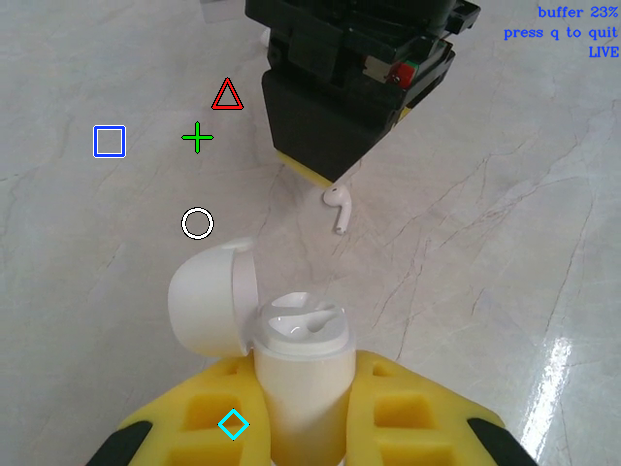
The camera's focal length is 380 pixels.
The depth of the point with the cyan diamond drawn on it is 7 cm.
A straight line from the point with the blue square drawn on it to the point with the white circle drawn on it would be 11 cm long.
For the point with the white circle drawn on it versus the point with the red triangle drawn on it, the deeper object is the point with the red triangle drawn on it.
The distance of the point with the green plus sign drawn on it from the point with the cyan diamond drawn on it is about 24 cm.
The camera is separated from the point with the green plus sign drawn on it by 28 cm.
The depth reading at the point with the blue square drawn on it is 28 cm.
